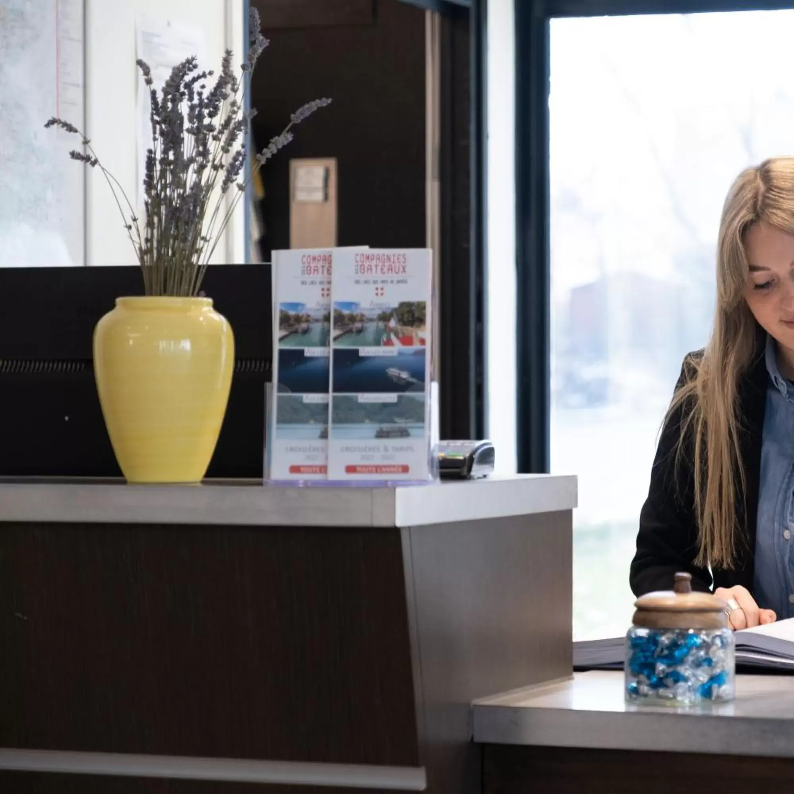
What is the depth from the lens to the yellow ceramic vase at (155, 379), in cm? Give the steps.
Edge pixels: (163, 296), (163, 484)
Real size parallel to the image plane: about 17.4 cm
Apparent size = 484 - 296 = 188 px
Focal length: about 3490 px
Depth = focal length * real size / apparent size = 3490 * 17.4 / 188 = 323.0 cm
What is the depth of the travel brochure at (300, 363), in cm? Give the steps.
Edge pixels: (302, 250), (298, 480)
Real size parallel to the image plane: about 21.2 cm
Apparent size = sqrt((302 - 298)^2 + (480 - 250)^2) = 230 px
Depth = focal length * real size / apparent size = 3490 * 21.2 / 230 = 321.7 cm
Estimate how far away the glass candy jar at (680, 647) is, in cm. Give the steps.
Edge pixels: (680, 572), (679, 706)
Real size parallel to the image plane: about 12.3 cm
Apparent size = sqrt((680 - 679)^2 + (706 - 572)^2) = 134 px
Depth = focal length * real size / apparent size = 3490 * 12.3 / 134 = 320.4 cm
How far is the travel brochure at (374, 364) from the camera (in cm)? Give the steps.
Edge pixels: (380, 248), (380, 481)
Real size parallel to the image plane: about 21.3 cm
Apparent size = 481 - 248 = 233 px
Depth = focal length * real size / apparent size = 3490 * 21.3 / 233 = 319.0 cm
